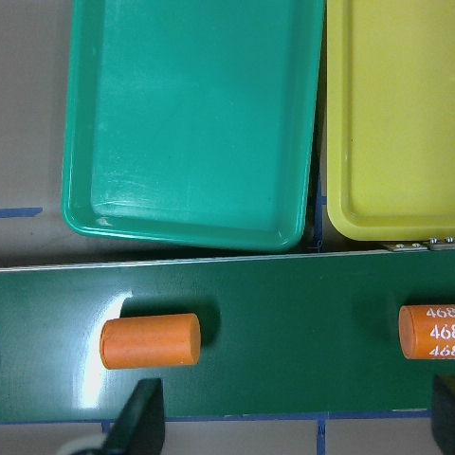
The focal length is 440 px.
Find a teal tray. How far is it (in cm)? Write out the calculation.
Pixel: (193, 92)
Opposite edges: (67, 111), (311, 126)
Span in pixels = sqrt((311 - 67)^2 + (126 - 111)^2) = 244 px
Actual span ≈ 24.9 cm
Distance = focal length * actual span / span in pixels = 440 * 24.9 / 244 = 44.9 cm
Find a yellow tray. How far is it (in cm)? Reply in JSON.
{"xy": [445, 87], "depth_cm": 45.5}
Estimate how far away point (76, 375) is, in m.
0.42
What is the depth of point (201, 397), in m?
0.42
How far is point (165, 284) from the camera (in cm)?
41.4
